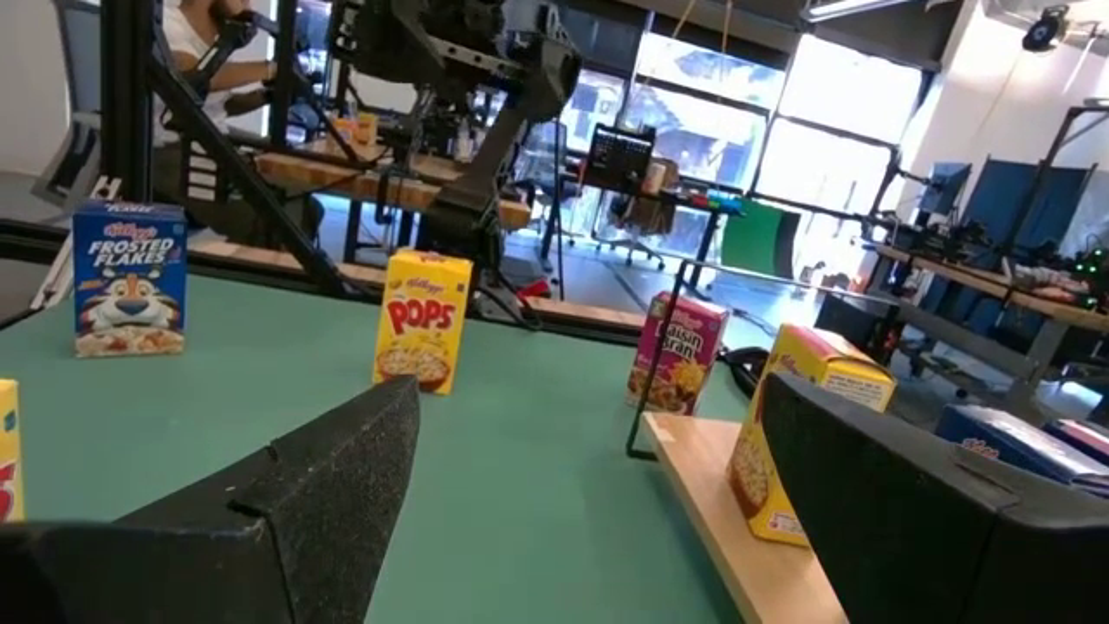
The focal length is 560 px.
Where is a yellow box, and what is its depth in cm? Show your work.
Position in the image: (425, 276)
Edges: (381, 314), (461, 328)
Span in pixels = √((461 - 381)² + (328 - 314)²) = 81 px
Physical span ≈ 7.9 cm
Distance = focal length · physical span / span in pixels = 560 · 7.9 / 81 = 54.6 cm
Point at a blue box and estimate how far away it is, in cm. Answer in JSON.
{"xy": [983, 430], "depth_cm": 28.5}
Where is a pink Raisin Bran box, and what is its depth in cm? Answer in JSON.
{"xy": [695, 335], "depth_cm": 59.2}
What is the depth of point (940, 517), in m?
0.065
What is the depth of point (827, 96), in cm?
402.8
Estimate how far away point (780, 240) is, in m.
4.033
